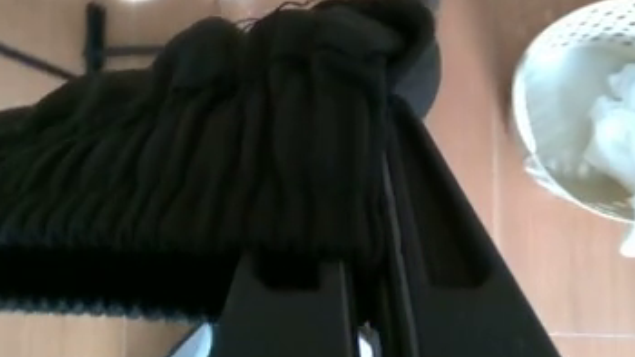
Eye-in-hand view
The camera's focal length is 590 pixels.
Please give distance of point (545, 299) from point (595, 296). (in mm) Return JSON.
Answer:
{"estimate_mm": 104}
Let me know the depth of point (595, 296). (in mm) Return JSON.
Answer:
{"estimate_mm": 1254}
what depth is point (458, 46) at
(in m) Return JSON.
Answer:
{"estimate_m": 1.293}
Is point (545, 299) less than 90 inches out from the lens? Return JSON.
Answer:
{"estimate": true}
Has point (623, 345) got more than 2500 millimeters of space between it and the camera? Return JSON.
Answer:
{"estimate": false}
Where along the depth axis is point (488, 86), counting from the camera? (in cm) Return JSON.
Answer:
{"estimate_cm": 128.3}
